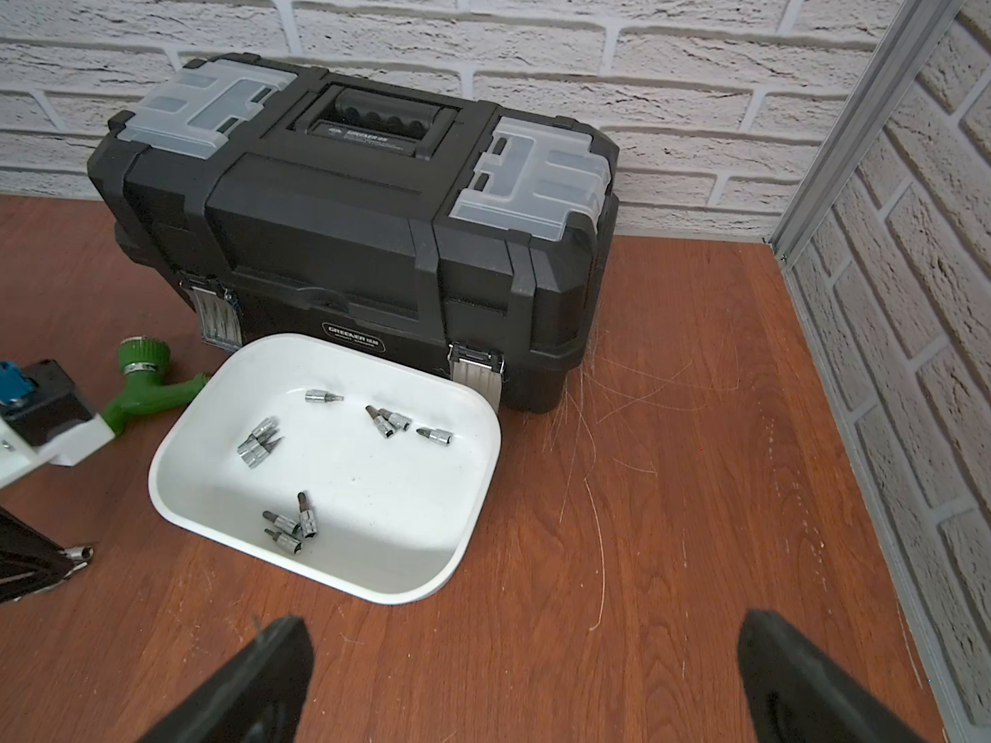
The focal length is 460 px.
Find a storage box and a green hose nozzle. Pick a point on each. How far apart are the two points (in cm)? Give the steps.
Storage box: at (398, 223), depth: about 32.0 cm
Green hose nozzle: at (144, 353), depth: about 42.0 cm
Gap across the image: about 27.3 cm
Depth gap = 42.0 - 32.0 = 10.0 cm
Distance = sqrt(gap across the image^2 + depth gap^2) = sqrt(27.3^2 + 10.0^2) = 29.1 cm
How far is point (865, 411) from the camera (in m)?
0.483
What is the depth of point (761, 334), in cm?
51.0
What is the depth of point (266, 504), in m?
0.382
